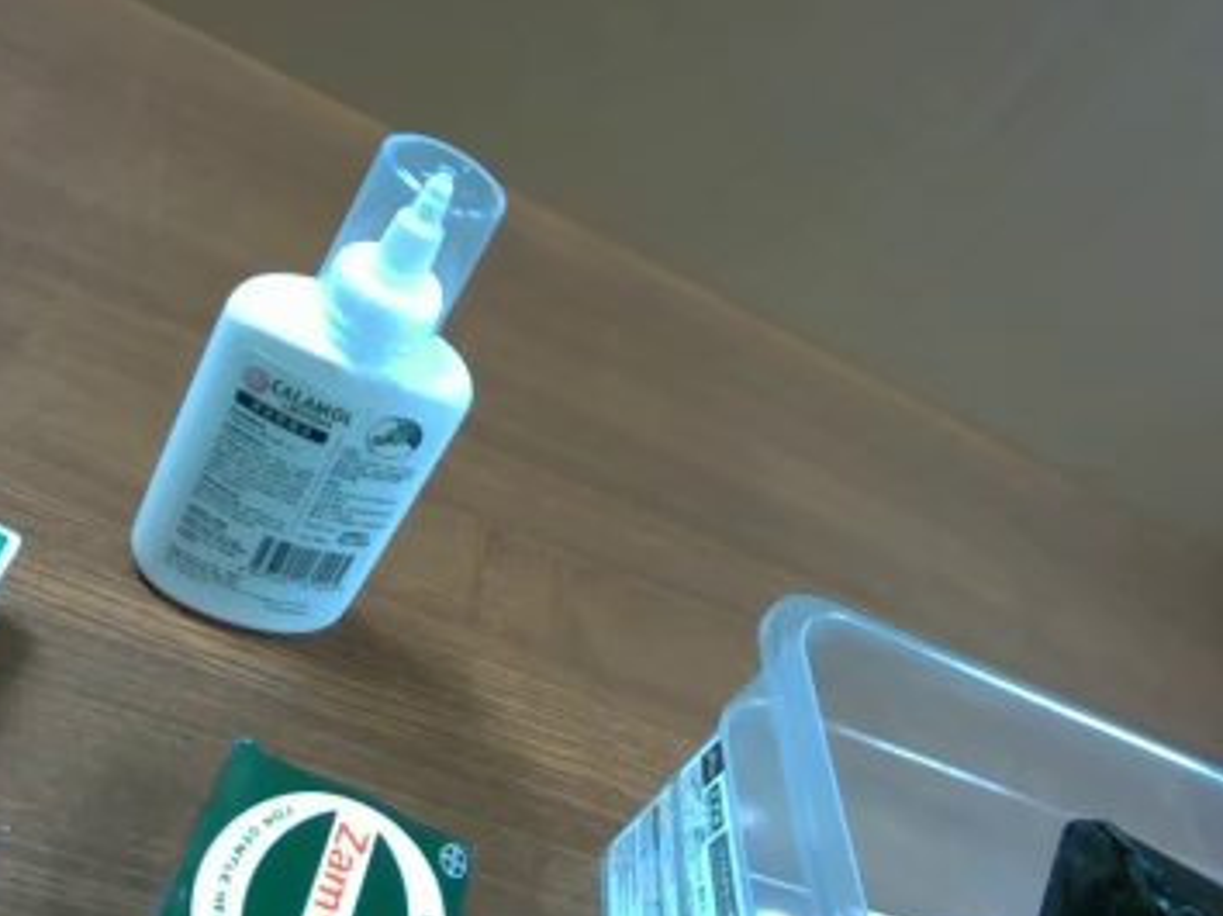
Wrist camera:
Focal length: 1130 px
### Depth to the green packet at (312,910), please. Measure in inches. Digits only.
9.1

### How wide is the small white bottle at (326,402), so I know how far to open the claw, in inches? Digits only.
2.4

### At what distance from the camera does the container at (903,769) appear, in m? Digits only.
0.295

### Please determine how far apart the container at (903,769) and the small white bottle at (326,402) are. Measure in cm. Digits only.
17.7

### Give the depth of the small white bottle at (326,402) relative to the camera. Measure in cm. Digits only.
25.9

